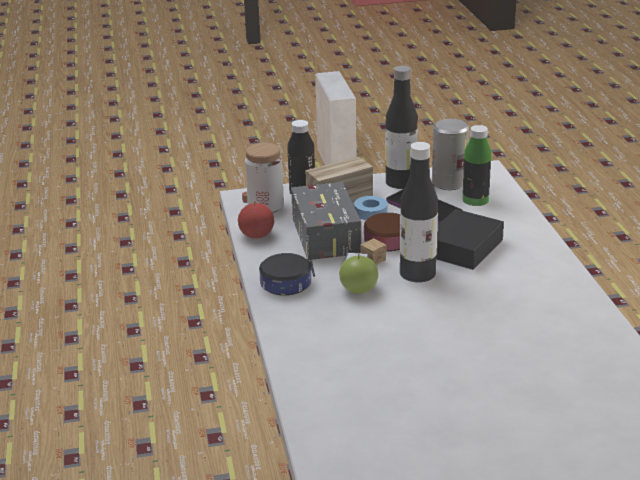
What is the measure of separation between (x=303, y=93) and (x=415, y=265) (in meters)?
2.582

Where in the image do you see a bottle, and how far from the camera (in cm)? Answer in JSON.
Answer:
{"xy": [300, 154], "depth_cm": 203.0}

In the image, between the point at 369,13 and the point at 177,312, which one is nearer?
the point at 177,312

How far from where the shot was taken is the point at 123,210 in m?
3.463

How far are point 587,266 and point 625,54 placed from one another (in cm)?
177.3

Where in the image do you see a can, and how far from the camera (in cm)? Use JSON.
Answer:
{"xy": [384, 229], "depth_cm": 188.4}

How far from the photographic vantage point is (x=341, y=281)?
5.766 feet

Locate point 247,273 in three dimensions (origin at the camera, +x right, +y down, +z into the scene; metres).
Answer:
(-0.121, 0.056, 1.836)

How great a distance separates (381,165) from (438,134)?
1.667 meters

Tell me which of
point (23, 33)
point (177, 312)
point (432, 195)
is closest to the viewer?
point (432, 195)

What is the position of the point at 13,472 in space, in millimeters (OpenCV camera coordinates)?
(-670, 508, 2401)

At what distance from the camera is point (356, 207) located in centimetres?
199.1

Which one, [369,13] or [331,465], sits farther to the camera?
[369,13]

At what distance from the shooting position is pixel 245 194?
2055 millimetres

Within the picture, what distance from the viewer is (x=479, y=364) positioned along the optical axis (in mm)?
1596

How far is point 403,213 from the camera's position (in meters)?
1.752

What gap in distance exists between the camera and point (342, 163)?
205.2cm

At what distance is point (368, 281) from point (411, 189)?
160 millimetres

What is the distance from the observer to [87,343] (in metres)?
2.826
